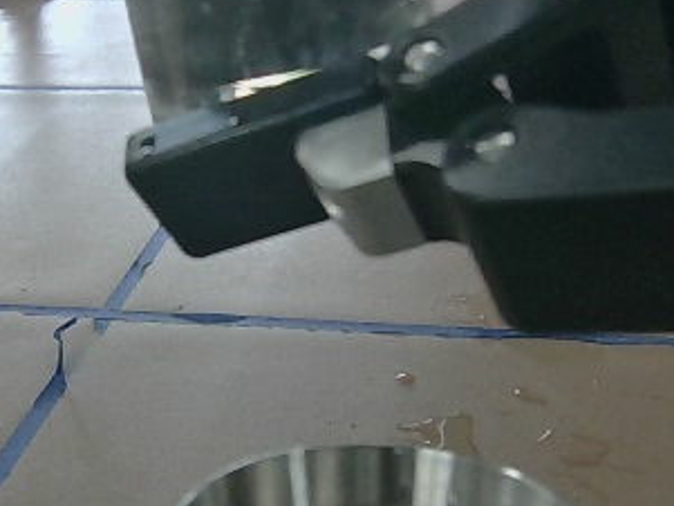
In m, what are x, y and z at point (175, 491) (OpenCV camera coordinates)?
(-0.066, 0.097, 0.417)

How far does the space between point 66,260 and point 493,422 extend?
0.287 meters

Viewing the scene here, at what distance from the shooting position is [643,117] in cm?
11.5

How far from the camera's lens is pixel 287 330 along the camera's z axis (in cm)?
53.2

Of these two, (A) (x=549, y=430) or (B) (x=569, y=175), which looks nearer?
(B) (x=569, y=175)

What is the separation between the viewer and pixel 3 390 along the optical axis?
19.20 inches

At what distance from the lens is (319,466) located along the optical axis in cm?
20.5

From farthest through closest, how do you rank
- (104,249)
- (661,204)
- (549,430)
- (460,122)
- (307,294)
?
(104,249), (307,294), (549,430), (460,122), (661,204)

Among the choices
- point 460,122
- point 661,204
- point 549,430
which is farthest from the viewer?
point 549,430

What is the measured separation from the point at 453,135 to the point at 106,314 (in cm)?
45.1

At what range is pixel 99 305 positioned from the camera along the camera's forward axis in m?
0.563

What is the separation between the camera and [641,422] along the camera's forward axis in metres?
0.454

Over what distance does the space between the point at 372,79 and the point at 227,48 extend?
2.1cm

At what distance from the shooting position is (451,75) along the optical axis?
13.0 centimetres

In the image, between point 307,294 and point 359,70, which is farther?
point 307,294

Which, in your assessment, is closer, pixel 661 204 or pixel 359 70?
pixel 661 204

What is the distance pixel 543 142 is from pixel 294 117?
0.036m

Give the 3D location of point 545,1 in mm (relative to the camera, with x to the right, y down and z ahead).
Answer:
(25, -30, 129)

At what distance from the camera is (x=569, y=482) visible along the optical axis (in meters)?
0.416

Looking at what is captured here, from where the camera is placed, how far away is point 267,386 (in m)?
0.487

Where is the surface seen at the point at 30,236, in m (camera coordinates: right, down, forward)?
(-0.192, -0.011, 0.648)

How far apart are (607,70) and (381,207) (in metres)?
0.033

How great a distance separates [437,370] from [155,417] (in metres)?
0.135
